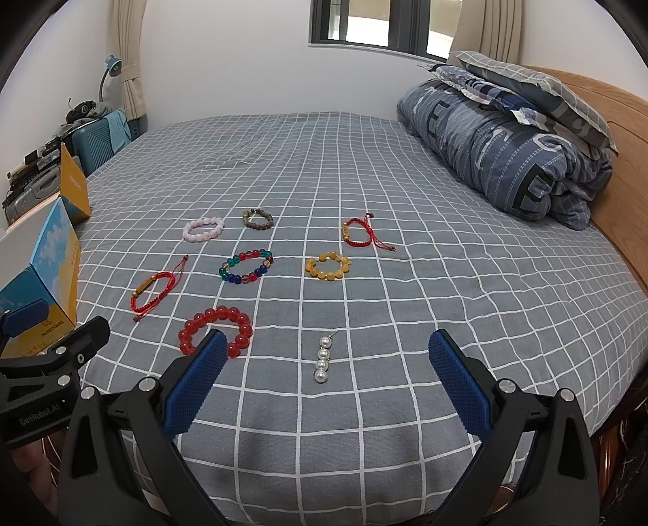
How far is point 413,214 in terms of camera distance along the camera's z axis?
0.447 m

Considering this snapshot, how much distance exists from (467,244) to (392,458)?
1.126 feet

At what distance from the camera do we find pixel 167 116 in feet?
3.292

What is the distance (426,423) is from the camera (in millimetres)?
168

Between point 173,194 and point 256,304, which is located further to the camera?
point 173,194

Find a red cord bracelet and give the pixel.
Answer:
(156, 289)

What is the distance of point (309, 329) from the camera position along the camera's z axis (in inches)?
9.72

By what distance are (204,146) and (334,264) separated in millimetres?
851

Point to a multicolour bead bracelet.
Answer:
(246, 267)

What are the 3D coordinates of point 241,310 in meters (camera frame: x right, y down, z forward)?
(-0.098, 0.052, 0.257)

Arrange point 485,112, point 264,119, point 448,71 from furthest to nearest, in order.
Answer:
point 264,119 > point 448,71 > point 485,112

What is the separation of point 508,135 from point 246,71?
116.5 centimetres

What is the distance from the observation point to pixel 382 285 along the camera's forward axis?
11.85 inches

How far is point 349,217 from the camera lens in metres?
0.426

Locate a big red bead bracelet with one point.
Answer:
(233, 350)

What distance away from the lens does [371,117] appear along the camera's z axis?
1.078 m

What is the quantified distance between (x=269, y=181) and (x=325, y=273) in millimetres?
348

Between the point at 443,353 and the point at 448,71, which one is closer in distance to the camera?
the point at 443,353

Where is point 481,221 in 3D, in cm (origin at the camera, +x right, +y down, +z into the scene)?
(31.1, -8.8, 44.4)

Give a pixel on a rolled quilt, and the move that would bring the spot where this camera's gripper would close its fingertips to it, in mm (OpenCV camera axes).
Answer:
[506, 150], offset (418, -306, 310)

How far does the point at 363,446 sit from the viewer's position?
15.5cm
